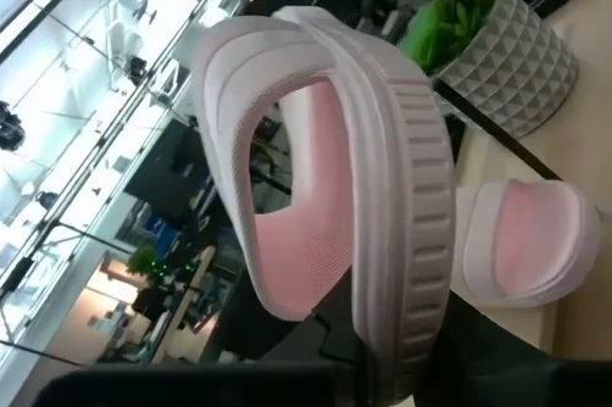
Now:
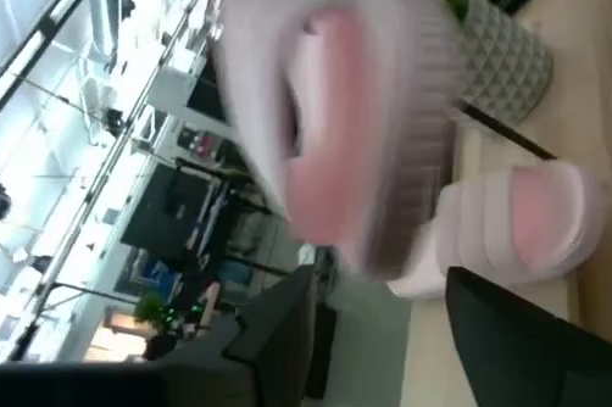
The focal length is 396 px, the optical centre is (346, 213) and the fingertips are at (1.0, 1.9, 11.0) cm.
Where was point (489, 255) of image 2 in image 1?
[466, 274]
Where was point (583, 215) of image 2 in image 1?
[573, 247]
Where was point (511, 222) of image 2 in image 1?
[495, 241]
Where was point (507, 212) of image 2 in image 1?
[493, 230]
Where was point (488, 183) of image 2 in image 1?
[480, 195]
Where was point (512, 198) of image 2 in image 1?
[501, 215]
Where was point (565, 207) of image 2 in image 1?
[556, 236]
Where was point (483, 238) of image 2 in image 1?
[462, 254]
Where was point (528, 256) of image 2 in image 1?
[507, 281]
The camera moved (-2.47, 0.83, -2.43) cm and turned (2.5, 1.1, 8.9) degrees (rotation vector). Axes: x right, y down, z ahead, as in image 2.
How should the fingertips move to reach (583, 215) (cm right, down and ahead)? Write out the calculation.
Match in image 1: (573, 247)
Lens distortion: small
Without the rotation = (573, 247) rotated by (-2.5, -1.1, -8.9) degrees = (567, 229)
Shift in x = 567 - 583 = -16 px
Pixels from centre = 567 - 346 = 221 px
Depth = (focal length * move right - pixels from centre * move ahead) / shift = (396 * (-2.47) - 221 * (-2.43)) / (-16) = (-978.12 - (-537.03)) / (-16) = -441.09 / (-16) = 27.6 cm
Right of the camera ≈ 16.7 cm
Down from the camera ≈ 0.1 cm
From the fingertips = (right, down, depth) - fingertips = (16.7, 0.1, 27.6) - (1.0, 1.9, 11.0) = (15.7, -1.8, 16.6) cm
Would closing now pinch that exact spot? no
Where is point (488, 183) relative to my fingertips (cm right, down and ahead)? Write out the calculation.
Match in image 1: (480, 195)
Lens distortion: small
Without the rotation = (480, 195) rotated by (-2.5, -1.1, -8.9) degrees = (468, 193)
Shift in x = 468 - 488 = -20 px
Pixels from centre = 468 - 346 = 122 px
Depth = (focal length * move right - pixels from centre * move ahead) / shift = (396 * (-2.47) - 122 * (-2.43)) / (-20) = (-978.12 - (-296.46)) / (-20) = -681.66 / (-20) = 34.1 cm
Right of the camera = (x - centre x) * depth / focal length = (488 - 346) * 34.1 / 396 = 12.2 cm
Down from the camera = (y - centre y) * depth / focal length = (183 - 213) * 34.1 / 396 = -2.6 cm
From the fingertips = (right, down, depth) - fingertips = (12.2, -2.6, 34.1) - (1.0, 1.9, 11.0) = (11.2, -4.5, 23.1) cm
Would closing now pinch that exact spot? no
